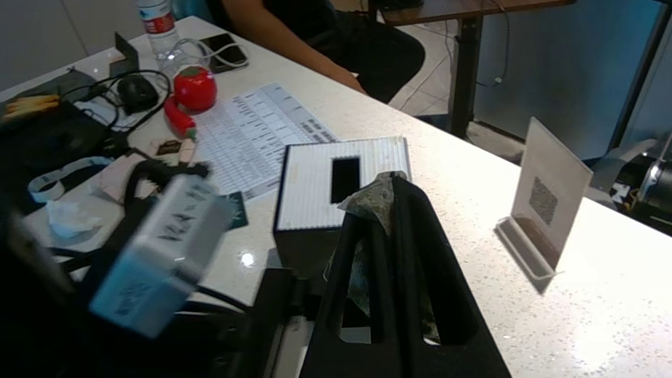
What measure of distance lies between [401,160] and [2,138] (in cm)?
80.8

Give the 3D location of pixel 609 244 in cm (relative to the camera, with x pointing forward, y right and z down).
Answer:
(56.4, 34.2, 7.0)

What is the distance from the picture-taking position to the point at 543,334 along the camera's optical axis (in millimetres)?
487

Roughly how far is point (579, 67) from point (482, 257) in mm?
1443

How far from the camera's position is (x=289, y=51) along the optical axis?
122.0cm

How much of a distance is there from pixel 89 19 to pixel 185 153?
1.553 metres

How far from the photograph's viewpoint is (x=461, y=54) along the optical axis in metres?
1.549

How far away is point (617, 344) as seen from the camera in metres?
0.468

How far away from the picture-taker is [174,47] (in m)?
1.043

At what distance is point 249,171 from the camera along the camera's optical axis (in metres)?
0.740

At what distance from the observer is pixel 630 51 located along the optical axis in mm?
1558

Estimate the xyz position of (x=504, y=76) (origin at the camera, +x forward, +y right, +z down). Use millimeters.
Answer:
(1947, 705, -467)

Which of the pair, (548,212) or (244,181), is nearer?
(548,212)

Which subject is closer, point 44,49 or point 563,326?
point 563,326

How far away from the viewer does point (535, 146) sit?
0.515 meters

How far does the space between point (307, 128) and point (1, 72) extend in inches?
64.33

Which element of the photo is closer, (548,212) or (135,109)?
(548,212)
